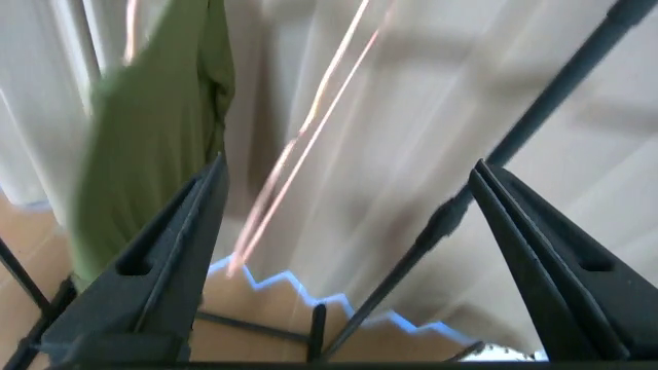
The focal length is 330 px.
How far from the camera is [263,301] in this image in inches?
41.98

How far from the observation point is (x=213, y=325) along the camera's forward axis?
38.88 inches

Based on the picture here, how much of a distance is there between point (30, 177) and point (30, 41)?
0.505m

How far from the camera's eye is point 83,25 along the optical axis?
1.857ft

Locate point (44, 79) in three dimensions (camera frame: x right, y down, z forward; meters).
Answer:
(-0.533, -0.202, 0.620)

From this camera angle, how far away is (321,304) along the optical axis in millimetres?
1120

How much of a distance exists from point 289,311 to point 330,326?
143 mm

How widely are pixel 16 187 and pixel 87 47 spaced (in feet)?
1.886

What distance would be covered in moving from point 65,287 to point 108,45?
2.362 feet

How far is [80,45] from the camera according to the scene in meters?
0.587

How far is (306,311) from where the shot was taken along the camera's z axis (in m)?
1.087

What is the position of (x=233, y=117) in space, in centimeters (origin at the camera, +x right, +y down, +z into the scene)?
(-19.8, -14.6, 70.5)

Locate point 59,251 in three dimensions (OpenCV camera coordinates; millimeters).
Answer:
(-805, 194, 987)

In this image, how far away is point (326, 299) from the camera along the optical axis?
113.8cm

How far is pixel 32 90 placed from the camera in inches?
25.23

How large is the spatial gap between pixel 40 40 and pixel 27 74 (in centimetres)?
10.1

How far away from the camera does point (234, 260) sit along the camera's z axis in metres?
1.119
